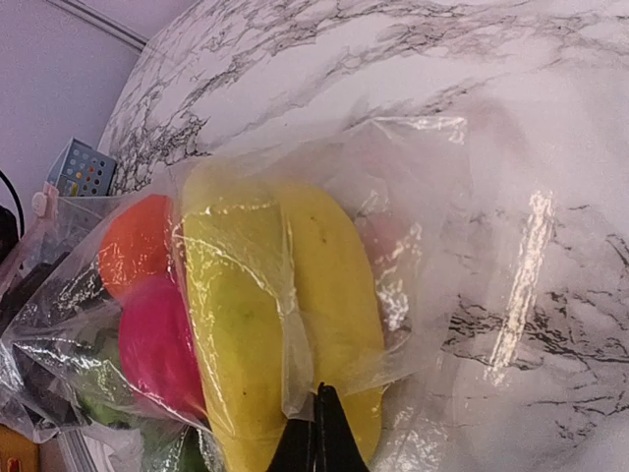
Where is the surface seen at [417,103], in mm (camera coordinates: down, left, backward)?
(-63, -54, -150)

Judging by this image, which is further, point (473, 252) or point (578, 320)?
point (473, 252)

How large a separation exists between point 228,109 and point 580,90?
247 mm

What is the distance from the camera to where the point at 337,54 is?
19.6cm

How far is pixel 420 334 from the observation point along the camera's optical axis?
0.400 feet

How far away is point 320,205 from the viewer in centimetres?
12.8

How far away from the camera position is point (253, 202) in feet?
0.384

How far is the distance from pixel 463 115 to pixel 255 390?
5.33 inches

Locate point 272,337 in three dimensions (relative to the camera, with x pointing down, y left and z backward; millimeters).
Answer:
(32, 10, -100)

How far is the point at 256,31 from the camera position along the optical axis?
281 millimetres

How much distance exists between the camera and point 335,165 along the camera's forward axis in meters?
0.172

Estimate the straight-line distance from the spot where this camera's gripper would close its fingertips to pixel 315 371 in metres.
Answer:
0.013

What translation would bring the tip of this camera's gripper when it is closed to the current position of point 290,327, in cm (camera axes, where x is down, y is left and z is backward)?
(-2.2, 0.6, -1.0)

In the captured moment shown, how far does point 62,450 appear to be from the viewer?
1.322ft

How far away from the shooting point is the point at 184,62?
392mm

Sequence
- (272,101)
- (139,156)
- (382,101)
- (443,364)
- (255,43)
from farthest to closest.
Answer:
(139,156) → (255,43) → (272,101) → (382,101) → (443,364)

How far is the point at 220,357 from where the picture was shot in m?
0.092

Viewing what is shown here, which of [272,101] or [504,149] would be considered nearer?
[504,149]

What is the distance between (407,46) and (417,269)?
122 millimetres

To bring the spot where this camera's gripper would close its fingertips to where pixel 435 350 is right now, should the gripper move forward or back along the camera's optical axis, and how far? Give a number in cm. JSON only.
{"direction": "forward", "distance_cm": 2.3}

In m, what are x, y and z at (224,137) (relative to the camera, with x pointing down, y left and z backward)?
(-0.076, 0.064, -0.255)

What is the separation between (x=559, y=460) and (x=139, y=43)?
96.4cm

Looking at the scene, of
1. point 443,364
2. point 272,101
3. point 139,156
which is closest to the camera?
point 443,364

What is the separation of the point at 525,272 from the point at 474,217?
30 mm

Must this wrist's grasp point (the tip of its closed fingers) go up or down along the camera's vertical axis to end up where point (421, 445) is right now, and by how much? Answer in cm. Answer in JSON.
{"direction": "down", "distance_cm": 2.9}

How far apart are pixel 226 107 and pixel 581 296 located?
27.2 centimetres

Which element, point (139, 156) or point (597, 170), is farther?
point (139, 156)
